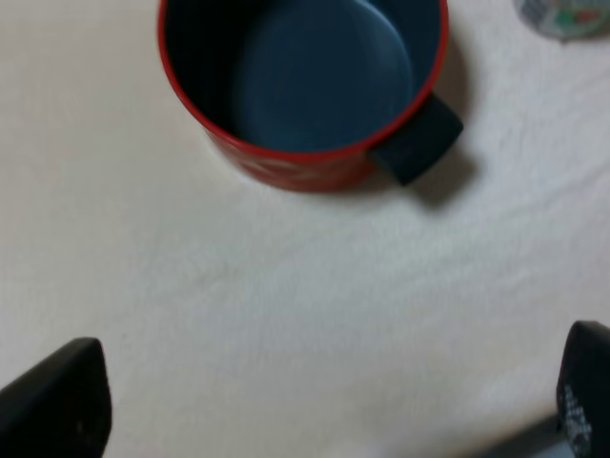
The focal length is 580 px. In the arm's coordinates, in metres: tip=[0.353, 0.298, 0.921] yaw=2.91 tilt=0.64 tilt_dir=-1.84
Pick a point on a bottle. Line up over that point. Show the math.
Bottle: at (564, 19)
Spot straight below the gripper: (306, 372)
Gap right in the picture ≈ 0.149 m
Gap up in the picture ≈ 0.195 m
Picture right, in the arm's axes = (cos(yaw), sin(yaw)) = (cos(2.91), sin(2.91)) = (-0.973, 0.230)
Picture up, in the arm's axes = (-sin(yaw), cos(yaw)) = (-0.230, -0.973)
Move = gap right * picture right + gap up * picture up = 0.149 * (-0.973, 0.230) + 0.195 * (-0.230, -0.973) = (-0.190, -0.155) m
Target = tip + move = (0.353, 0.298) + (-0.190, -0.155) = (0.163, 0.143) m
Length of the move = sqrt((-0.190)^2 + (-0.155)^2) = 0.245 m
Lined up before the move (within 0.02 m)? 0.245 >= 0.02, so no
